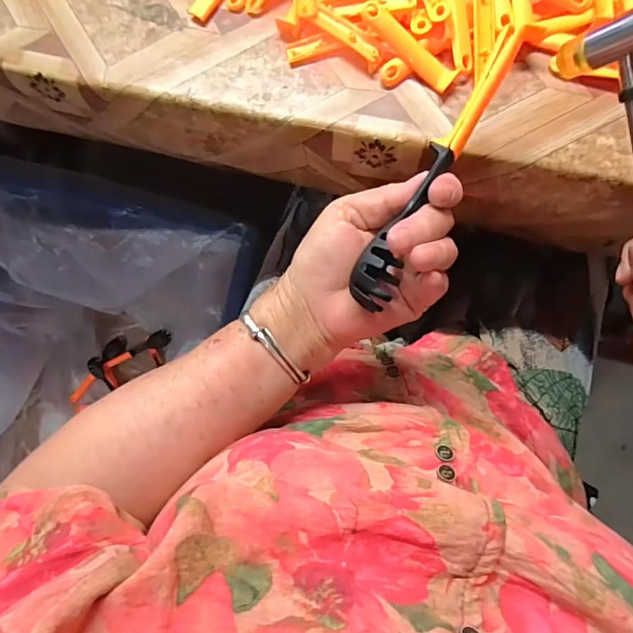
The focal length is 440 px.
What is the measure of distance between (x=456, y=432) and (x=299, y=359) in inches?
4.56

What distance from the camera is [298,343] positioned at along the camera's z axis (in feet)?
0.91

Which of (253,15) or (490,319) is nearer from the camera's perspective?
(253,15)

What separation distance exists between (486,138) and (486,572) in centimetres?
26.4

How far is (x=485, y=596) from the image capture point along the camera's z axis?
0.641ft

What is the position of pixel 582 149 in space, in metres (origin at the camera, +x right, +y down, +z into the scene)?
(0.176, -0.109, 0.297)

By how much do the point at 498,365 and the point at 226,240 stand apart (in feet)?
1.31

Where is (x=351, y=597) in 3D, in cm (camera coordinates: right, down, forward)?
(1.5, 11.7, 17.7)

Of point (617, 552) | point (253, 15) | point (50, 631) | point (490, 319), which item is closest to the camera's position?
point (50, 631)

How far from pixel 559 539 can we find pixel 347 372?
18.7cm

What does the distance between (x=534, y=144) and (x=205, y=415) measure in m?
0.28

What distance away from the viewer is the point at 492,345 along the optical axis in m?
0.43

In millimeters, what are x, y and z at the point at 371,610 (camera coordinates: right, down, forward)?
(22, 121, 174)

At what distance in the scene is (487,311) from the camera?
1.472ft

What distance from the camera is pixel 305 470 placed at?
22.4cm

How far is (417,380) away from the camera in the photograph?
359 mm

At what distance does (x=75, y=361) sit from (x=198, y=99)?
2.869 ft

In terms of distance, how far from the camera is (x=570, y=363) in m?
0.41

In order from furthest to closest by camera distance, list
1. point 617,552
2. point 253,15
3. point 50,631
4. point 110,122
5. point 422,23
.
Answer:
point 110,122 > point 253,15 > point 422,23 > point 617,552 > point 50,631

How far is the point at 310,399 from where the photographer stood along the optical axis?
1.209 ft

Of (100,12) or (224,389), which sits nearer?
(224,389)

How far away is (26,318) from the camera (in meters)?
0.90

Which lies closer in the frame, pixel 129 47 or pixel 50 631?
pixel 50 631
